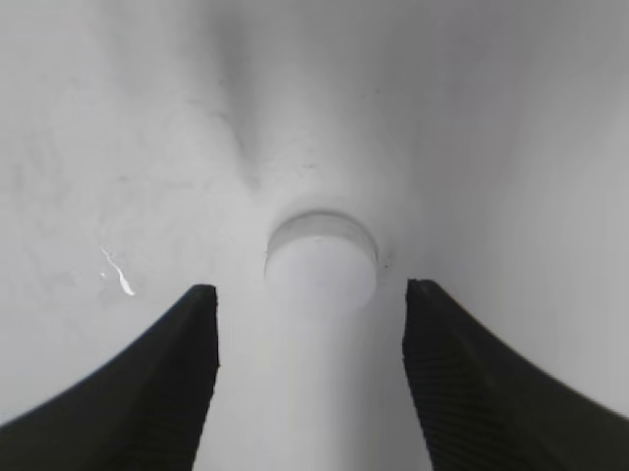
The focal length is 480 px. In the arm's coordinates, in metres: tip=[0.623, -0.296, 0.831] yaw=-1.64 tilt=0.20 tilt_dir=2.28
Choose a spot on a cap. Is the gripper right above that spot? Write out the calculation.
Cap: pixel (321, 267)
Spot straight below the gripper: (328, 227)
Offset right in the image ≈ -0.002 m
Offset up in the image ≈ -0.014 m
Image right, in the arm's axes = (cos(yaw), sin(yaw)) = (cos(-1.64), sin(-1.64)) = (-0.069, -0.998)
Image up, in the arm's axes = (-sin(yaw), cos(yaw)) = (0.998, -0.069)
Move = offset right · image right + offset up · image up = -0.002 · (-0.069, -0.998) + (-0.014) · (0.998, -0.069) = (-0.014, 0.003) m
New position = tip + move = (0.623, -0.296) + (-0.014, 0.003) = (0.609, -0.293) m
Distance to move = √((-0.014)² + 0.003²) = 0.014 m
Lined up (within 0.02 m)? 0.014 < 0.02, so yes
